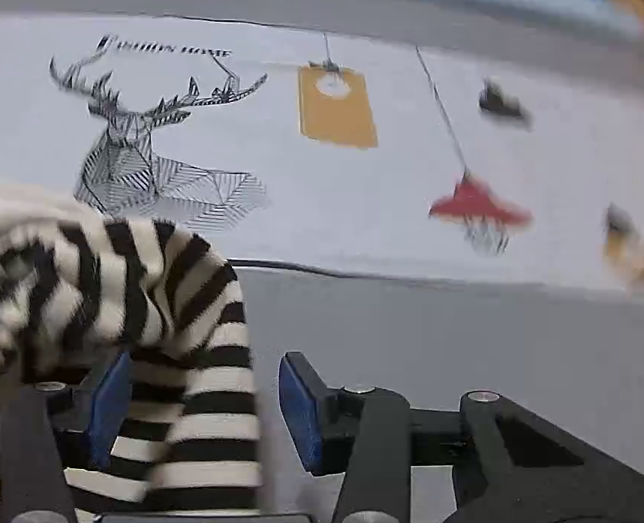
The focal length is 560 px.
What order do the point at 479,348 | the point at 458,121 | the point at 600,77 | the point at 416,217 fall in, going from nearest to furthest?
the point at 479,348 < the point at 416,217 < the point at 458,121 < the point at 600,77

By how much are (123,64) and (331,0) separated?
0.922ft

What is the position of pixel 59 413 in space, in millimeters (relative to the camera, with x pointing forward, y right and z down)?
(83, -42, 26)

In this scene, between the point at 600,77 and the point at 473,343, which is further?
the point at 600,77

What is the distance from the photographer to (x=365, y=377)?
274mm

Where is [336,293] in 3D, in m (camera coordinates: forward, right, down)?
(0.308, 0.008, 0.018)

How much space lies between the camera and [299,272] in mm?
313

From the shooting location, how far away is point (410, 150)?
0.416 metres

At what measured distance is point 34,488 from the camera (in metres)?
0.060

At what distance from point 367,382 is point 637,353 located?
7.44 inches

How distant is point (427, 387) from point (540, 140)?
0.289 meters

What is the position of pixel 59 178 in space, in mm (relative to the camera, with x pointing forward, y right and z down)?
(329, -166, -53)

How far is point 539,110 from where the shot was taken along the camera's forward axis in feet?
1.662

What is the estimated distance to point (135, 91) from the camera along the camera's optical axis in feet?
1.348

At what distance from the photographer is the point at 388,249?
0.340 meters

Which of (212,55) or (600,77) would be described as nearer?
(212,55)

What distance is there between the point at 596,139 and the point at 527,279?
240 millimetres

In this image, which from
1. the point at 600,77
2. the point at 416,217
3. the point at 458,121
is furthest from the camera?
the point at 600,77

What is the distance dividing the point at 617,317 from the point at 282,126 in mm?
274

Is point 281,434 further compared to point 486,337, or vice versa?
point 486,337

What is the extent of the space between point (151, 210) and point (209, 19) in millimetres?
288

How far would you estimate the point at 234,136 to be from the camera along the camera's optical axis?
389 mm

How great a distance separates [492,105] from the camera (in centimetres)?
49.2
